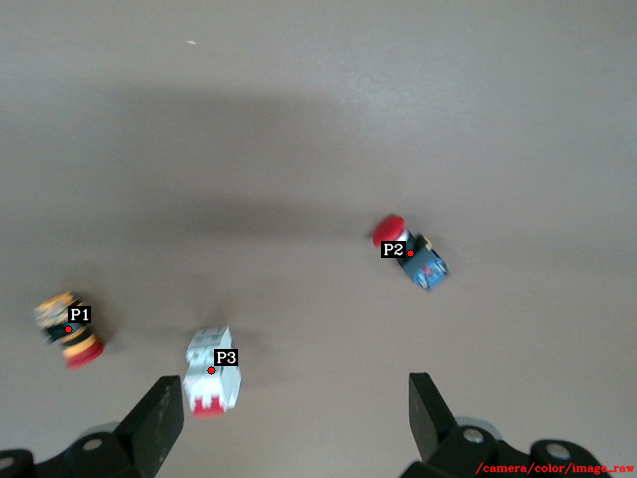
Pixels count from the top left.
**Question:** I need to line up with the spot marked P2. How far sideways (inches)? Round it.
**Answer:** right by 4 inches

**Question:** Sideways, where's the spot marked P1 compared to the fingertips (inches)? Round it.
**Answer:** left by 10 inches

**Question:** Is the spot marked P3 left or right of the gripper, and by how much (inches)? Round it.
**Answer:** left by 4 inches

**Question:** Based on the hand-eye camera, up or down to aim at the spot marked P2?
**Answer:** up

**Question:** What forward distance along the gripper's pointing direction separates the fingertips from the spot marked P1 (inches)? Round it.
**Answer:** 9 inches

